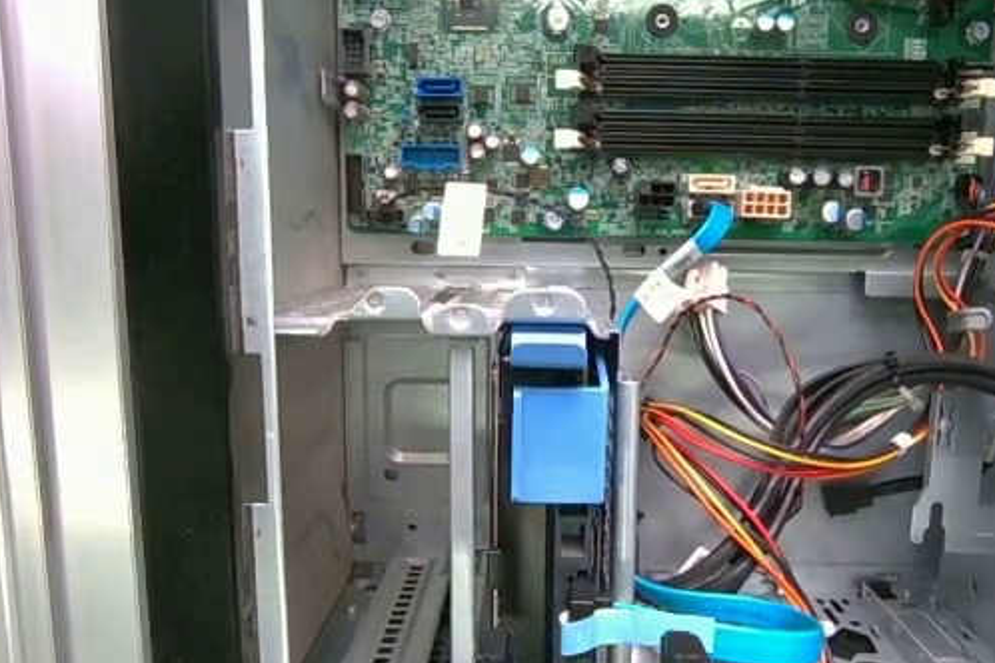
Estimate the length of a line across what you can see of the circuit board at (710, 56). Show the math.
Physical span ~ 24.0 cm
Edge pixels: (342, 56), (988, 56)
Apparent span = 988 - 342 = 646 px
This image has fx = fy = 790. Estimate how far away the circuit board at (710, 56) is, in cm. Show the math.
Depth = focal length * physical span / apparent span = 790 * 24.0 / 646 = 29.3 cm
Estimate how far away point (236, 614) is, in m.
0.164
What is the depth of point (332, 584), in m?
0.288
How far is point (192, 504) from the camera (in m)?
0.159
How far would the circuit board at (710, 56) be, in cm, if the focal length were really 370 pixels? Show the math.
Depth = focal length * physical span / apparent span = 370 * 24.0 / 646 = 13.7 cm
